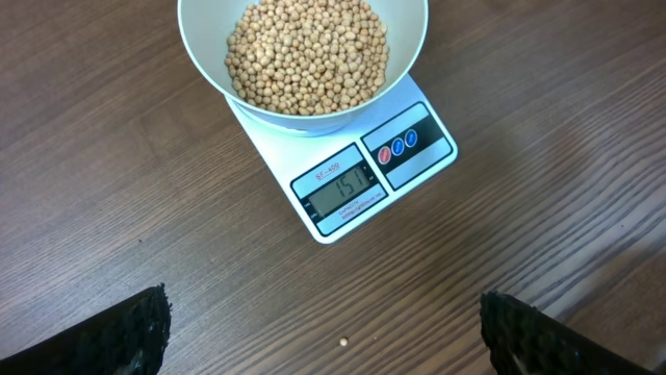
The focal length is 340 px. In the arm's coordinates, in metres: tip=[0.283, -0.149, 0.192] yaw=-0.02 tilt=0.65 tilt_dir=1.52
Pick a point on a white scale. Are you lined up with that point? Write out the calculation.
White scale: pixel (346, 171)
Where the gripper would land, going straight down: (327, 271)
Offset right in the image ≈ 0.015 m
Offset up in the image ≈ 0.084 m
Image right, in the arm's axes = (cos(yaw), sin(yaw)) = (cos(-0.02), sin(-0.02)) = (1.000, -0.020)
Image up, in the arm's axes = (-sin(yaw), cos(yaw)) = (0.020, 1.000)
Move = offset right × image right + offset up × image up = 0.015 × (1.000, -0.020) + 0.084 × (0.020, 1.000) = (0.017, 0.084) m
Target = tip + move = (0.283, -0.149) + (0.017, 0.084) = (0.300, -0.065) m
Distance to move = √(0.017² + 0.084²) = 0.086 m
Lined up (within 0.02 m)? 0.086 ≥ 0.02, so no
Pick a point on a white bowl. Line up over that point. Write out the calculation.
White bowl: pixel (209, 17)
Where the gripper would land, going straight down: (327, 271)
Offset right in the image ≈ -0.091 m
Offset up in the image ≈ 0.187 m
Image right, in the arm's axes = (cos(yaw), sin(yaw)) = (cos(-0.02), sin(-0.02)) = (1.000, -0.020)
Image up, in the arm's axes = (-sin(yaw), cos(yaw)) = (0.020, 1.000)
Move = offset right × image right + offset up × image up = -0.091 × (1.000, -0.020) + 0.187 × (0.020, 1.000) = (-0.087, 0.189) m
Target = tip + move = (0.283, -0.149) + (-0.087, 0.189) = (0.196, 0.040) m
Distance to move = √((-0.087)² + 0.189²) = 0.208 m
Already lined up (within 0.02 m)? 0.208 ≥ 0.02, so no
